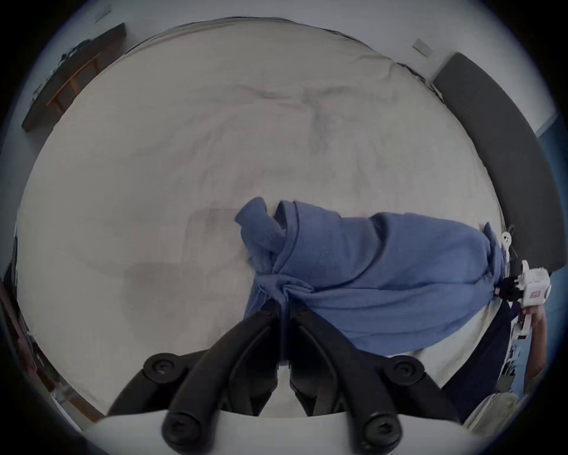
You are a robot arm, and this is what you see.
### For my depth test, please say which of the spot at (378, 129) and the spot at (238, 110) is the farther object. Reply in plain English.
My answer is the spot at (378, 129).

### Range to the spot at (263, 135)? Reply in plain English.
Depth: 14.9 centimetres.

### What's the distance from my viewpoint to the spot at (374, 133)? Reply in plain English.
18.7 centimetres from the camera.

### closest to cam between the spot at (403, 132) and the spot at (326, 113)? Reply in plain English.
The spot at (326, 113), by the look of it.

